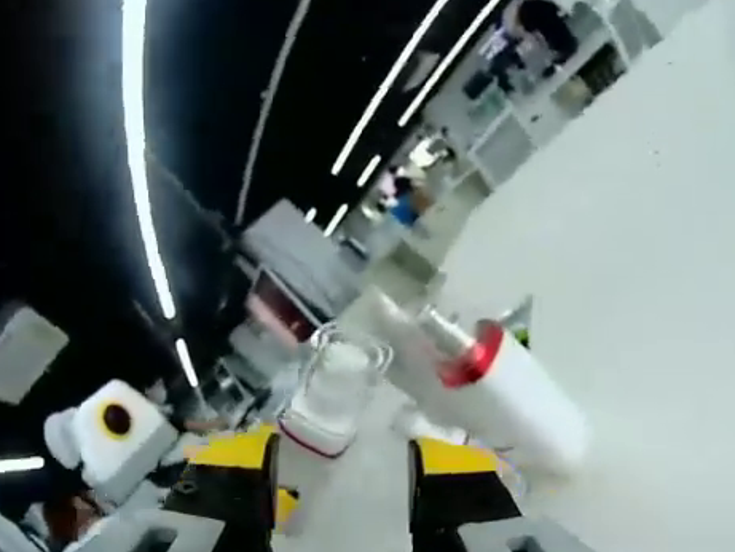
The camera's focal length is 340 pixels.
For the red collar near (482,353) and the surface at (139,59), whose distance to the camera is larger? The surface at (139,59).
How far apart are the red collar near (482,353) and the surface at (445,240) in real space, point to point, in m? About 2.93 meters.
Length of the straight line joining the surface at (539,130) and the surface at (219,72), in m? About 2.54 meters.
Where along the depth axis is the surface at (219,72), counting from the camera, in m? About 2.30 meters.
